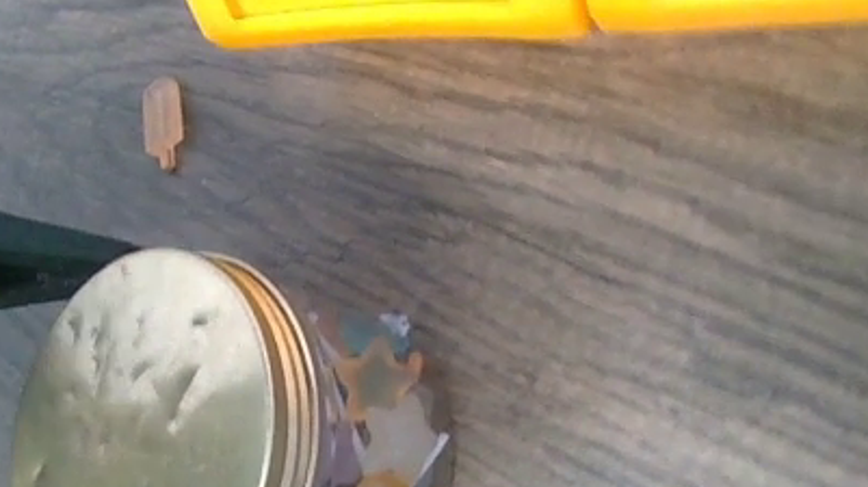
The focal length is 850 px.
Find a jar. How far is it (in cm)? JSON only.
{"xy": [224, 438], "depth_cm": 16.2}
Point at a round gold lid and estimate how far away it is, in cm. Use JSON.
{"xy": [148, 431], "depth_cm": 17.3}
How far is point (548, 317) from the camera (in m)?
0.20
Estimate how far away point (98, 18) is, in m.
0.33
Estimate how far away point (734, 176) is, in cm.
18.7
